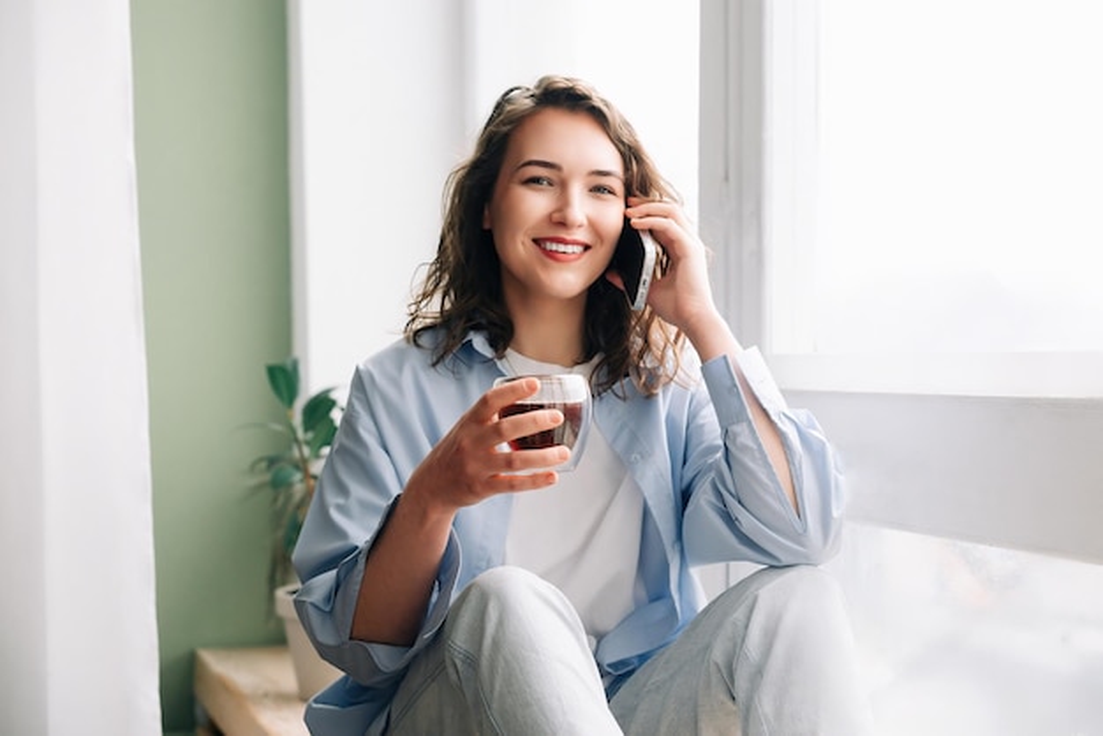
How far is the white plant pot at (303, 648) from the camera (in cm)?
243.9
